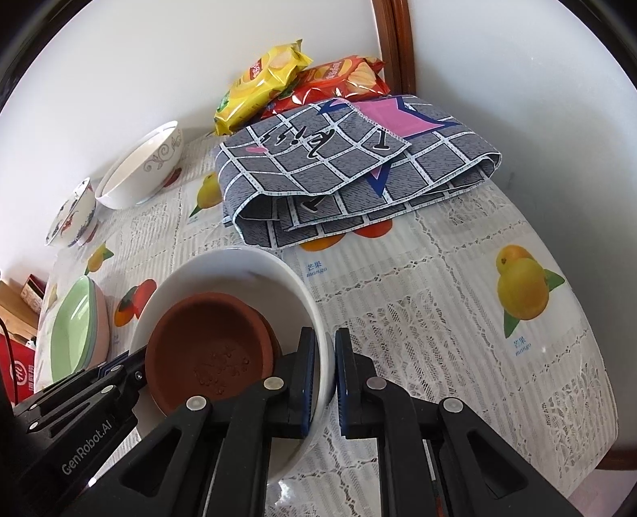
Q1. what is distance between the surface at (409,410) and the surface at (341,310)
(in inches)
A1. Roughly 4.5 inches.

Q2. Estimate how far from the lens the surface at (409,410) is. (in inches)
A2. Looks like 2.4 inches.

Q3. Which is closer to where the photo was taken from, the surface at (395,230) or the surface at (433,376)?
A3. The surface at (433,376) is closer to the camera.

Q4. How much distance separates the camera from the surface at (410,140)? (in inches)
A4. Roughly 8.5 inches from the viewpoint.

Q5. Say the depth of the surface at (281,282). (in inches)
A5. Maybe 4.6 inches.

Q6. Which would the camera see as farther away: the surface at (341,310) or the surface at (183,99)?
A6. Probably the surface at (183,99).

